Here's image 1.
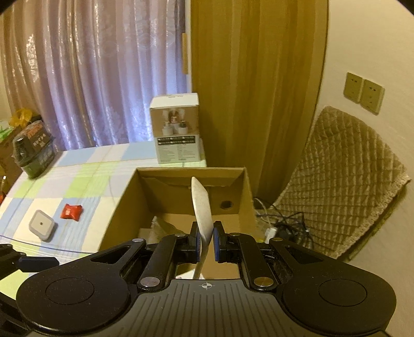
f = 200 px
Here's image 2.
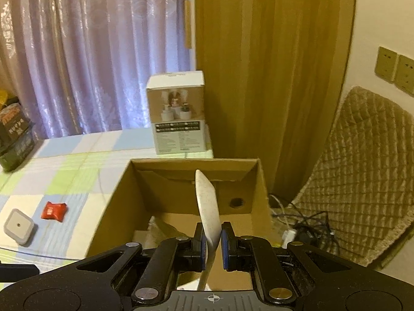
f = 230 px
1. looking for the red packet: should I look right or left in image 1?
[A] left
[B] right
A
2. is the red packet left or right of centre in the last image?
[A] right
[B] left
B
